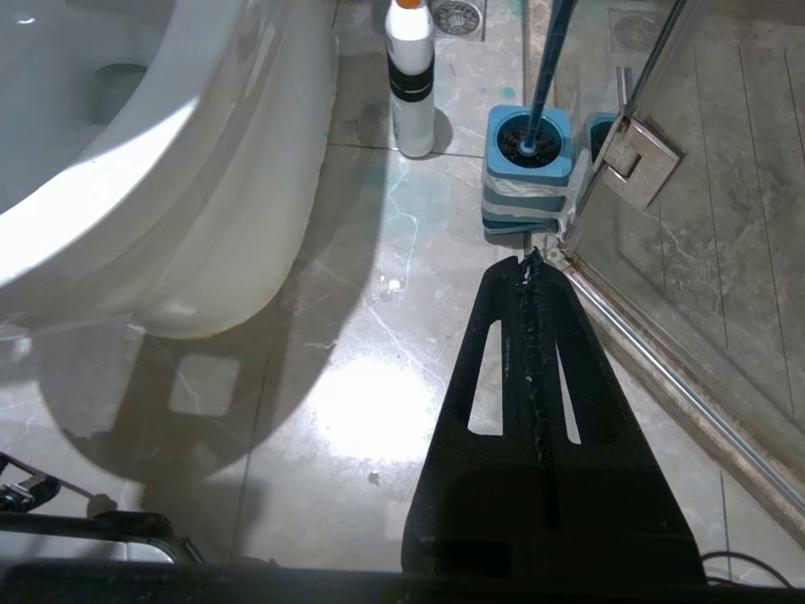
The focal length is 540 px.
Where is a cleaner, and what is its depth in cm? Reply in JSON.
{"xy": [412, 84], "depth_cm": 66.6}
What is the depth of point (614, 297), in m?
0.698
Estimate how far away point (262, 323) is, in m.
0.725
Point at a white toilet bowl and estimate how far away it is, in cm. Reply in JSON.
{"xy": [140, 168], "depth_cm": 34.4}
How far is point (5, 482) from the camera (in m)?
0.642
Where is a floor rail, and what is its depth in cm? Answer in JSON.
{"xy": [727, 435], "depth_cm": 64.1}
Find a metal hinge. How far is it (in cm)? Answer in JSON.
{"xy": [640, 156], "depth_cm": 48.4}
